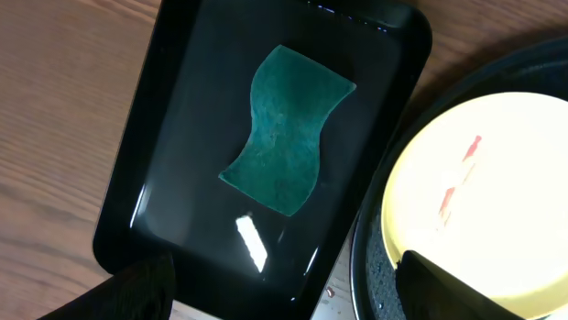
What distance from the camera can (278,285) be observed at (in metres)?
0.28

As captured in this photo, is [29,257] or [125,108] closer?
[125,108]

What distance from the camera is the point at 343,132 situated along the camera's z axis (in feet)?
0.83

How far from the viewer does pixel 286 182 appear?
0.775 feet

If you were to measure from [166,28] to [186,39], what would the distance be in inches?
1.06

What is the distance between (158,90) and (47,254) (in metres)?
0.21

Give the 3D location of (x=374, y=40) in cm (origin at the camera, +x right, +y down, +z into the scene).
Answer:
(7.3, -9.7, 24.0)

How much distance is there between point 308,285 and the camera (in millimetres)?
272

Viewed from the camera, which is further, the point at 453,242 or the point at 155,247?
the point at 155,247

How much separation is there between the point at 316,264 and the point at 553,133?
0.22 m

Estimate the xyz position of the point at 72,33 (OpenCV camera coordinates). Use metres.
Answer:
(-0.187, -0.112, 0.262)

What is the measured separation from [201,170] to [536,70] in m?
0.28

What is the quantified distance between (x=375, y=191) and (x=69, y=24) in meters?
0.30

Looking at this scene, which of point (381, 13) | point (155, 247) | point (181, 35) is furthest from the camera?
point (155, 247)

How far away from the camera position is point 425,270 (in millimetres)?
86

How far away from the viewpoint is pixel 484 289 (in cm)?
25.9

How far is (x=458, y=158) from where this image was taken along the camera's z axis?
0.808 feet

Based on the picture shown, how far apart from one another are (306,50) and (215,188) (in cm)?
14.3

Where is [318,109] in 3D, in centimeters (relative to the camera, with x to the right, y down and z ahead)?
(2.6, -3.8, 22.7)

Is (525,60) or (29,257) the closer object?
(525,60)

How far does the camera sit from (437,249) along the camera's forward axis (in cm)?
25.7

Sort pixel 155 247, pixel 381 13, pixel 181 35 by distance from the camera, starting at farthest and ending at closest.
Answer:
pixel 155 247 → pixel 181 35 → pixel 381 13

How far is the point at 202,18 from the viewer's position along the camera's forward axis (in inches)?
9.84
